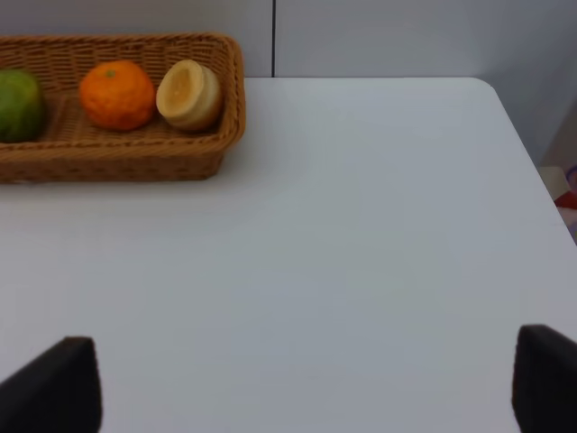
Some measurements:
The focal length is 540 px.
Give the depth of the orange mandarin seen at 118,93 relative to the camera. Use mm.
547 mm
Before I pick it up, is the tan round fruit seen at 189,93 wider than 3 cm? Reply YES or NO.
YES
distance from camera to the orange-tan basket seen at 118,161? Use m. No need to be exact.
0.51 m
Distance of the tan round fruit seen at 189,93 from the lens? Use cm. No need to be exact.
55 cm
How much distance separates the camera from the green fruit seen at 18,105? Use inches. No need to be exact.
21 in
